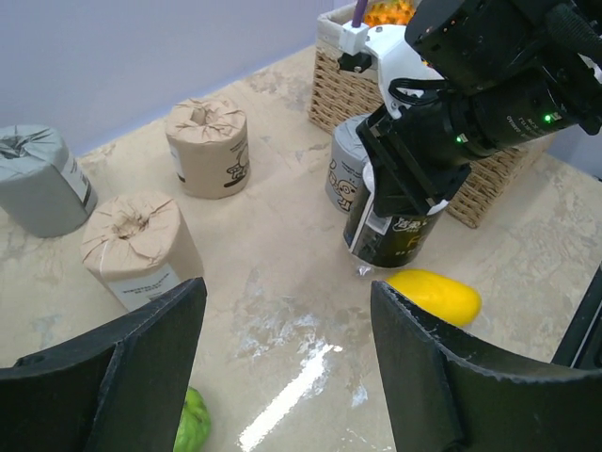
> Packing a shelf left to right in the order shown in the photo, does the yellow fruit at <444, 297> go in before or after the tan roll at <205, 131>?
after
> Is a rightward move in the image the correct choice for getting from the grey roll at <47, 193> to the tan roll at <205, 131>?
yes
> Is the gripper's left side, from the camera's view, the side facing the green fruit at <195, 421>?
yes
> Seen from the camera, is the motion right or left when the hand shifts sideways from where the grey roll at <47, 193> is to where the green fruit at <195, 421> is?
right
